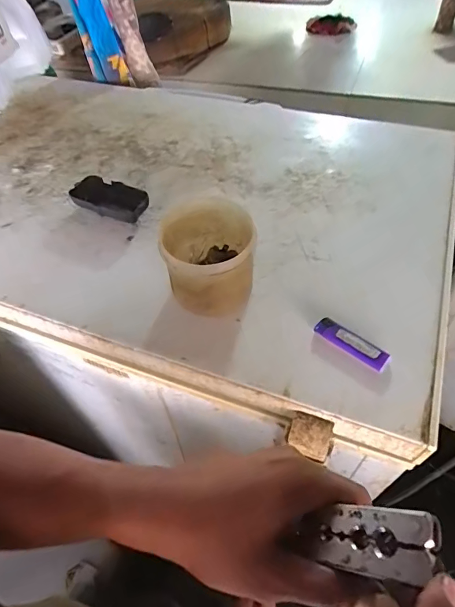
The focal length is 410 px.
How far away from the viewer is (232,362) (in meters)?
0.417

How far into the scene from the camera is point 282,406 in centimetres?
40.8

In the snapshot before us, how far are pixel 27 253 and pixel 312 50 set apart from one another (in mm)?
1801

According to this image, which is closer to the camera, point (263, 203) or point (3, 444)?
point (3, 444)

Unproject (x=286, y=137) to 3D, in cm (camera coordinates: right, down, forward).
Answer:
(9.2, -26.0, 64.4)

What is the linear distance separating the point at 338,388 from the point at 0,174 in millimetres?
589

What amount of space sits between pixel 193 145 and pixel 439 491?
1.099m

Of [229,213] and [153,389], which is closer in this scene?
[229,213]

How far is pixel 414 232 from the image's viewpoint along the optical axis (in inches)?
20.92

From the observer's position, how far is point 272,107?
2.479ft

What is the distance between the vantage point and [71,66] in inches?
71.54

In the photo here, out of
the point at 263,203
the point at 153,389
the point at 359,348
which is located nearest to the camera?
the point at 359,348

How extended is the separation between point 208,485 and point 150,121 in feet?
2.152

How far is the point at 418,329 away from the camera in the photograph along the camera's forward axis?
0.428m

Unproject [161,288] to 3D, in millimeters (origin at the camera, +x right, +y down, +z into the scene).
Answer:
(-94, -22, 580)

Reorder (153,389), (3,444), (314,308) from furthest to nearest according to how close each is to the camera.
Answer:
(153,389) > (314,308) > (3,444)

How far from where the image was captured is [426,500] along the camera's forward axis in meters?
1.148

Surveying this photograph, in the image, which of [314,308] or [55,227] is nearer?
[314,308]

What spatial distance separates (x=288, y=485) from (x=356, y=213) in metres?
0.398

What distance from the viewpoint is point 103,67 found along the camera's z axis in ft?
2.670

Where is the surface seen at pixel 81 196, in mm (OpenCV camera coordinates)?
(-198, -146, 552)

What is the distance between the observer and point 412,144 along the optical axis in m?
0.634

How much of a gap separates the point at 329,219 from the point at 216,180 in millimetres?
178
